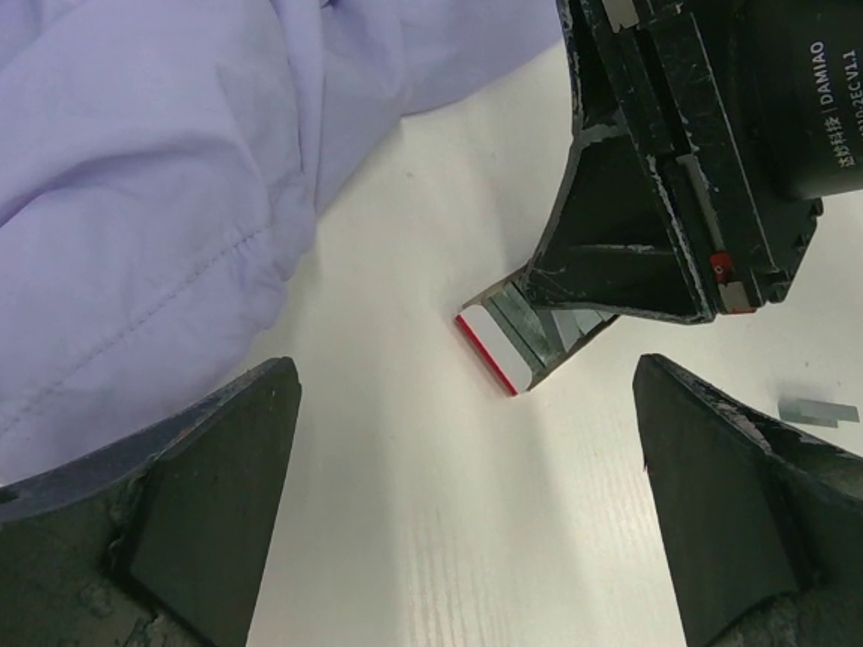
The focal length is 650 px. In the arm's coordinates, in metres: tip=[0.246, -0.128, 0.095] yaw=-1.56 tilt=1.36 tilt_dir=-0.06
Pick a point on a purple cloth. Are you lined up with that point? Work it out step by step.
Purple cloth: at (117, 92)
Going straight down, the gripper lands at: (378, 453)
Offset right in the picture: about -0.088 m
Offset up in the picture: about 0.064 m
Picture right, in the arm's axes = (cos(yaw), sin(yaw)) = (cos(-1.56), sin(-1.56)) = (0.011, -1.000)
Picture up, in the arm's axes = (-sin(yaw), cos(yaw)) = (1.000, 0.011)
Move = offset right * picture right + offset up * picture up = -0.088 * (0.011, -1.000) + 0.064 * (1.000, 0.011) = (0.063, 0.089) m
Goal = tip + move = (0.246, -0.128) + (0.063, 0.089) = (0.309, -0.039) m
Distance to move = sqrt(0.063^2 + 0.089^2) = 0.109 m
Lined up (within 0.02 m)? 0.109 >= 0.02, so no
